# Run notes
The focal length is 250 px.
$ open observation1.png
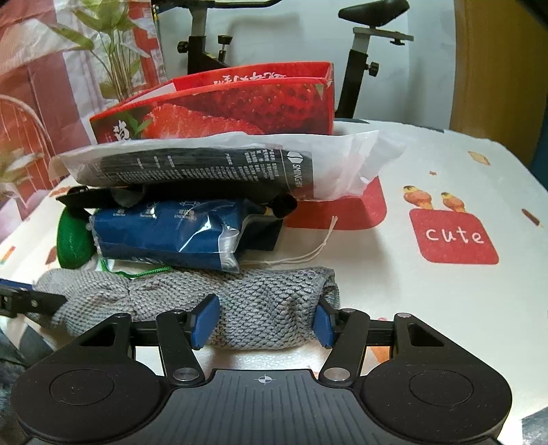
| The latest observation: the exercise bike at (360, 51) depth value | 644 mm. |
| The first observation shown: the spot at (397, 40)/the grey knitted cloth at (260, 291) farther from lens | The spot at (397, 40). |
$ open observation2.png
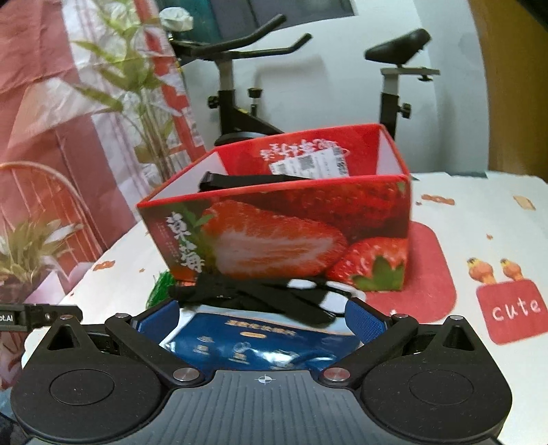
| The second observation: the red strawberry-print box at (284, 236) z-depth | 256 mm. |
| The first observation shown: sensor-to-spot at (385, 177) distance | 300 mm. |
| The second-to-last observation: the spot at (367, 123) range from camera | 469 mm. |
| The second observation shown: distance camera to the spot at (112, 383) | 46 mm. |
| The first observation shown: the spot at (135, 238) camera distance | 187 mm. |
